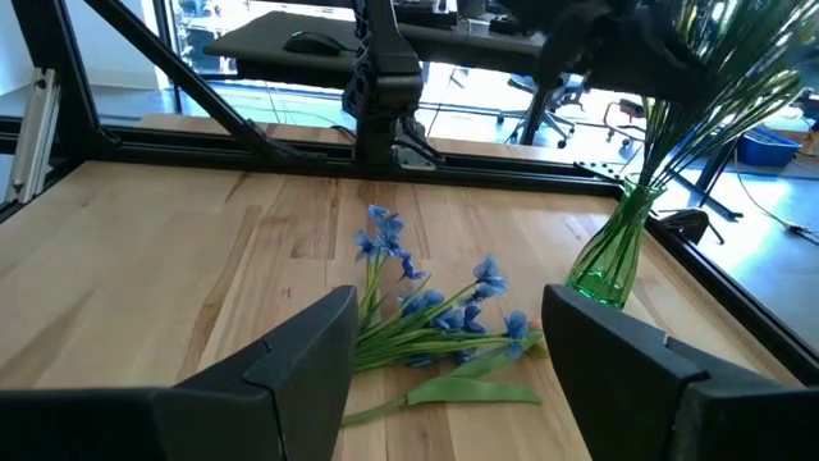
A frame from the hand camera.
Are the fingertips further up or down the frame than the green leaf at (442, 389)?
In the frame, the fingertips appear further up.

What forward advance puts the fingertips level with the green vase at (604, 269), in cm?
That'd be 26.4 cm.

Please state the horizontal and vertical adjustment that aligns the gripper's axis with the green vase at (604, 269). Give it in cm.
The in-plane displacement from the gripper axis to the green vase at (604, 269) amounts to 16.8 cm to the right and 11.8 cm down.

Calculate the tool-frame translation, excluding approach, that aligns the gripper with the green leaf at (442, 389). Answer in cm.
In the gripper's frame, pointing the fingers straight at the green leaf at (442, 389) calls for a shift of 0.6 cm to the right and 15.3 cm down.

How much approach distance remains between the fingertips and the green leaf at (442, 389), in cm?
14.1 cm forward.

